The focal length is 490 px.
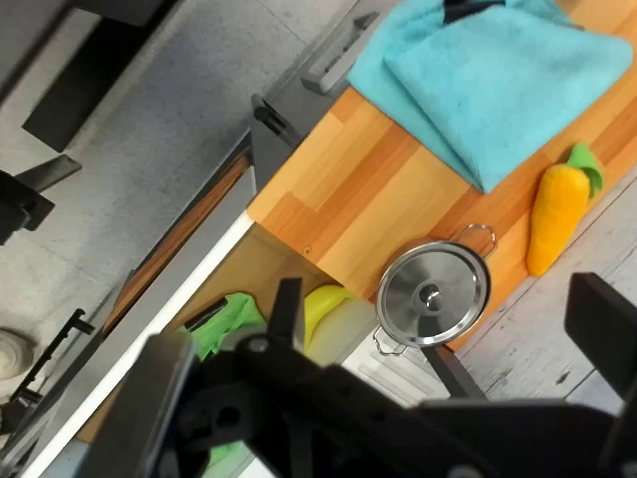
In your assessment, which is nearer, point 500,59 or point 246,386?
point 246,386

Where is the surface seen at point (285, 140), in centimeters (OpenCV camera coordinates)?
(-3.2, -9.8, 48.6)

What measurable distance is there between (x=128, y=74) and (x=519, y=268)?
2.477 feet

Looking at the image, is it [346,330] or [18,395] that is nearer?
[346,330]

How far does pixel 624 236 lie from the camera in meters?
0.380

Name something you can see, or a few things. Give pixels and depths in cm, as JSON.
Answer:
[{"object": "small central knob", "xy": [429, 297], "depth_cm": 41.6}]

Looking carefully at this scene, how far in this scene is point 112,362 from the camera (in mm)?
478

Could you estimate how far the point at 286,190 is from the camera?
39.6cm

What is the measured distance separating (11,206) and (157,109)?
61.4cm

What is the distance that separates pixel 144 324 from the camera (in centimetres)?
45.9

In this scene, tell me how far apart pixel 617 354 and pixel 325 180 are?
0.295 meters

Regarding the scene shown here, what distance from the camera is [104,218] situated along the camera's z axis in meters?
0.969

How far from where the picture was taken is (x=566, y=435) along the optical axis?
81mm

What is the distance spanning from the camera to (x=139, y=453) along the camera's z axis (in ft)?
0.261

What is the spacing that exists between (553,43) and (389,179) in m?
0.158

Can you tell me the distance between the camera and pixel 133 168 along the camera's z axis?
0.944 metres

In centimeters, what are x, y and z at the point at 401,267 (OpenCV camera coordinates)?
(7.1, 2.5, 41.1)

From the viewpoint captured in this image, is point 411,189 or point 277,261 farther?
point 277,261
